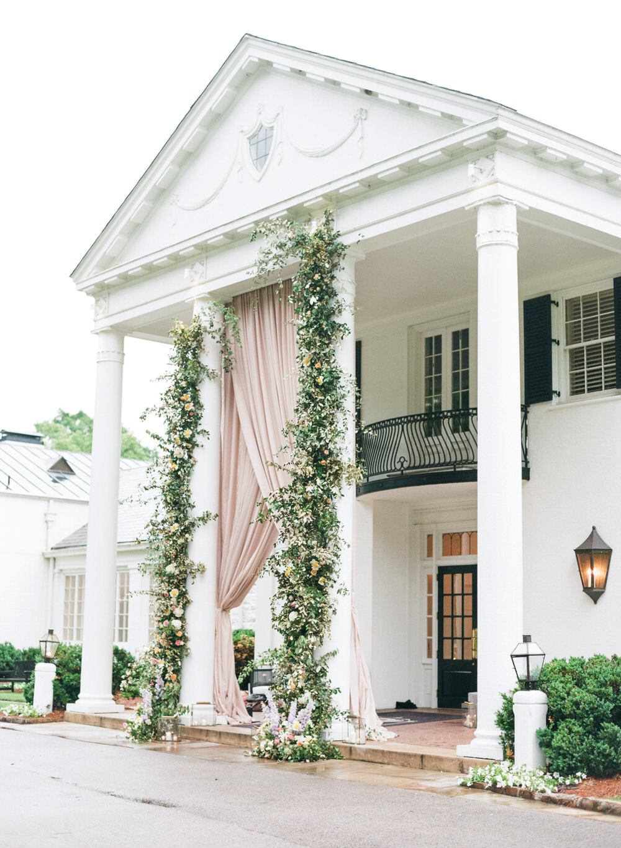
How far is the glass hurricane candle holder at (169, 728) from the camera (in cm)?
1263.3
